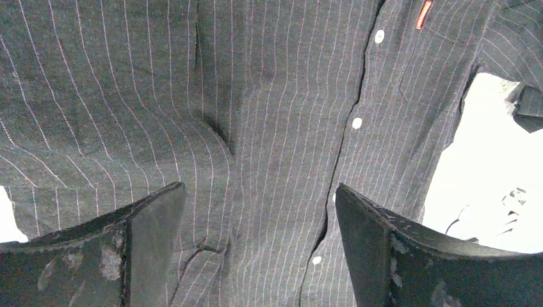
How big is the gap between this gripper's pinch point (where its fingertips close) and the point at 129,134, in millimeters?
82

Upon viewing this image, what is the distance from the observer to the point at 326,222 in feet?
1.088

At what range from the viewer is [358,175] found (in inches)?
12.97

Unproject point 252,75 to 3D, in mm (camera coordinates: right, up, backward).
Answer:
(-14, 61, -212)

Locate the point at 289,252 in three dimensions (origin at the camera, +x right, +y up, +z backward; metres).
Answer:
(0.022, -0.115, -0.325)

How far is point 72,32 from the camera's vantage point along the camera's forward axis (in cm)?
14.7

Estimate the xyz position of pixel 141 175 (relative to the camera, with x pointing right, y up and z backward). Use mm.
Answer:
(-88, -14, -188)

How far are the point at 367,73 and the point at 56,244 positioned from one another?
0.266 meters

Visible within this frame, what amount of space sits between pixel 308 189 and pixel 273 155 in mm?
65

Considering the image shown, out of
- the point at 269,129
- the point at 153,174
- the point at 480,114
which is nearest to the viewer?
the point at 153,174

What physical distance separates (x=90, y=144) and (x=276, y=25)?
149 millimetres

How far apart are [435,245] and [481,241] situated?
0.742 metres

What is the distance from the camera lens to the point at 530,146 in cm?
55.2

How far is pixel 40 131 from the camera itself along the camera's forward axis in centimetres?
13.4

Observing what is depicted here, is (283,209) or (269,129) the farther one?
(283,209)

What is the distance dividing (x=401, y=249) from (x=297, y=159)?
198 mm

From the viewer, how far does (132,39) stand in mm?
167

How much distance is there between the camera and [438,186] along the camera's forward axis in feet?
1.427

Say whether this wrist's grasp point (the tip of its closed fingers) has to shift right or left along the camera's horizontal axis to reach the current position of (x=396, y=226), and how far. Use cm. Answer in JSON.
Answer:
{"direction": "right", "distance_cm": 4.6}

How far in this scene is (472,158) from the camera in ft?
1.495

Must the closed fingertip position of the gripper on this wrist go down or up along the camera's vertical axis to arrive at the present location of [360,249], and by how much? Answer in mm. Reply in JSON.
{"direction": "down", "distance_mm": 20}

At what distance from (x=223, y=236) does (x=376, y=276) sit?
0.183 metres

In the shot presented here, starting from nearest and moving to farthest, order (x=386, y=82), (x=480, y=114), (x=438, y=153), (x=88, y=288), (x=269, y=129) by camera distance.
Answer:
1. (x=88, y=288)
2. (x=269, y=129)
3. (x=386, y=82)
4. (x=438, y=153)
5. (x=480, y=114)

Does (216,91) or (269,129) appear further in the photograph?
(269,129)

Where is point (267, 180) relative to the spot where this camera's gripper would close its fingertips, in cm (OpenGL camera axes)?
(0.3, -0.7, -11.6)

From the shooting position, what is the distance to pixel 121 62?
0.168 meters

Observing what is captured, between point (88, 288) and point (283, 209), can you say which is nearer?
point (88, 288)
